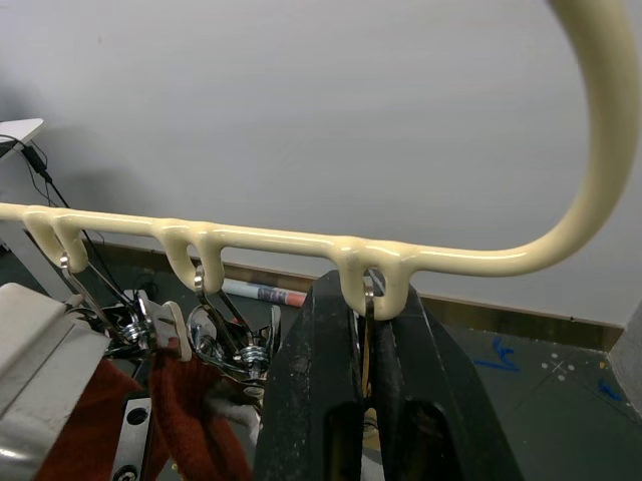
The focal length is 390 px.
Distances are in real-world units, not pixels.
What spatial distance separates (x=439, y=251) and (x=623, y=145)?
0.030 metres

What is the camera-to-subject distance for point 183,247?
0.280 feet

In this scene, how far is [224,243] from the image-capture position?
8.2cm

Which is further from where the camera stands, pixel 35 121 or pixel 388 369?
pixel 35 121

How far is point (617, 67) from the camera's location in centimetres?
5.2

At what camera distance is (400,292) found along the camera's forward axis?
0.073m

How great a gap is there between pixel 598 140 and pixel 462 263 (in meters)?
0.027

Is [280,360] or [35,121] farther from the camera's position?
[35,121]

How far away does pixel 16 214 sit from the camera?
96 millimetres

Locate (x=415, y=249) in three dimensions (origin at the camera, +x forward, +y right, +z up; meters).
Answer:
(0.070, 0.017, -0.002)

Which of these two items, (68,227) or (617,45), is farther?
(68,227)

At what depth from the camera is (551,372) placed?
96.8 cm

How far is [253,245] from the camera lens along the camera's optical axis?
79 mm

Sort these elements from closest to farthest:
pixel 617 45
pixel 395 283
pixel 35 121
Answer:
pixel 617 45, pixel 395 283, pixel 35 121

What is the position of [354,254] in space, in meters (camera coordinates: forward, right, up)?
(0.073, 0.006, -0.003)

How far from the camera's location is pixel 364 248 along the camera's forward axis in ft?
0.240

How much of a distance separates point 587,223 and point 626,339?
3.681 feet

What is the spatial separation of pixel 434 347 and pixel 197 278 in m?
0.053

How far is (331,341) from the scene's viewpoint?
0.068 meters

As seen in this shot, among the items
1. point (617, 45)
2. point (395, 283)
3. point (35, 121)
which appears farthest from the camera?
point (35, 121)

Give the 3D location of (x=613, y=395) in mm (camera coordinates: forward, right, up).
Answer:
(914, 686, -372)
